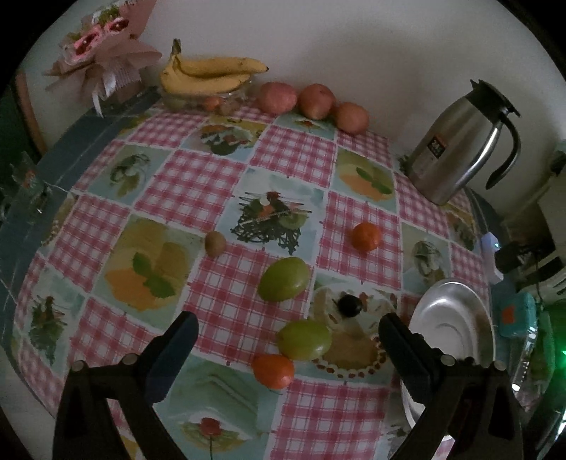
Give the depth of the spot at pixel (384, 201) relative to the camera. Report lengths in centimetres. About 31.7 cm.
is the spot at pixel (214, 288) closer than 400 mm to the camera yes
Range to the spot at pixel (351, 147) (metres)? Roughly 0.367 m.
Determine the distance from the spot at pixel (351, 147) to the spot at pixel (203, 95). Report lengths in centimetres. approx 29.7 cm
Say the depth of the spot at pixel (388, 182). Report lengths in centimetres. I'd say 34.1 cm.
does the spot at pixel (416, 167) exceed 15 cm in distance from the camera yes
